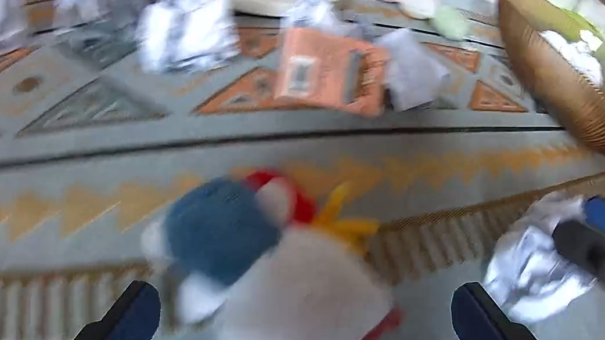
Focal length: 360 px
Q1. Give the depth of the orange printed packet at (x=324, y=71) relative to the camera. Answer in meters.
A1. Maybe 0.181 m.

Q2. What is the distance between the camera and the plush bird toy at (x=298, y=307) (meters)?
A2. Its depth is about 0.092 m.

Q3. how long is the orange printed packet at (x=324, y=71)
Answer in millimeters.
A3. 57 mm.

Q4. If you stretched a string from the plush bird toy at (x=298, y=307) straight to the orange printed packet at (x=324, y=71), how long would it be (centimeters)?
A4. Just about 12.8 cm.

